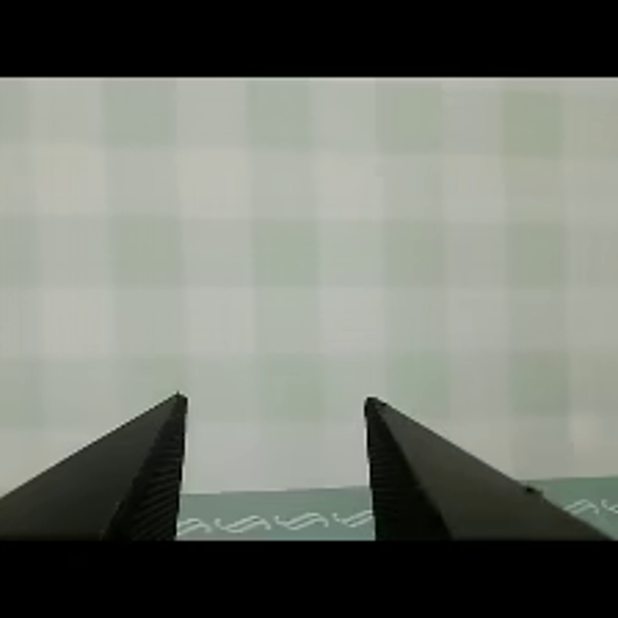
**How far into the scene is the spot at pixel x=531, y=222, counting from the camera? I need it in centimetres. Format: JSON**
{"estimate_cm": 40.2}

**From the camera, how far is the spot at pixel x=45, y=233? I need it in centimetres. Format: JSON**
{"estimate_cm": 36.1}

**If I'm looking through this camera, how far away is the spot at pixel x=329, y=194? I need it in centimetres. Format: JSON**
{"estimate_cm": 38.3}

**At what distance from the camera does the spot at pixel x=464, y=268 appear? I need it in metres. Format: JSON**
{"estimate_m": 0.398}

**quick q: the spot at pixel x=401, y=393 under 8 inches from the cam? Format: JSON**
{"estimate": false}

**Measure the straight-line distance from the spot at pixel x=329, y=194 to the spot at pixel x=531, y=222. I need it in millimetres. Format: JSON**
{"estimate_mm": 126}

